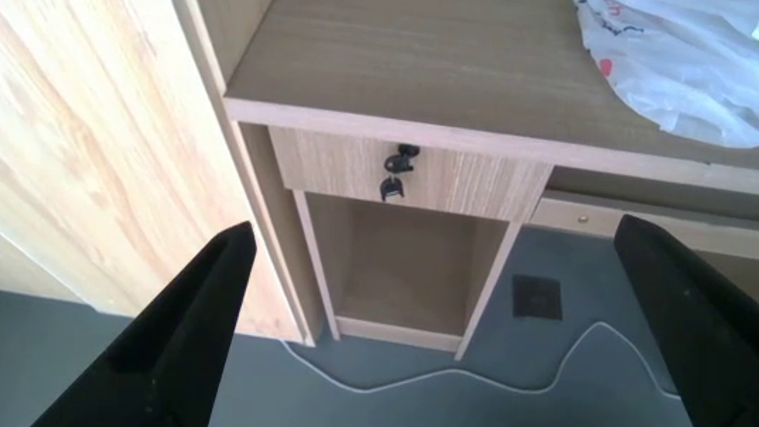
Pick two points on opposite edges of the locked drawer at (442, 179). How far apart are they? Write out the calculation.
Actual size ≈ 28.7 cm
Opposite edges: (277, 158), (541, 193)
Apparent size = sqrt((541 - 277)^2 + (193 - 158)^2) = 266 px
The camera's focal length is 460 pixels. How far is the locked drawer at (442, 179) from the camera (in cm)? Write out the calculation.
Distance from the camera = focal length * actual size / apparent size = 460 * 28.7 / 266 = 49.6 cm
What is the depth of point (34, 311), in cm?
107.9
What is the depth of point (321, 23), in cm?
47.8
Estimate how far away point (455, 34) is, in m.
0.476
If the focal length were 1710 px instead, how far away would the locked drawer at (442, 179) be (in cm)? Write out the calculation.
Distance from the camera = focal length * actual size / apparent size = 1710 * 28.7 / 266 = 184.5 cm
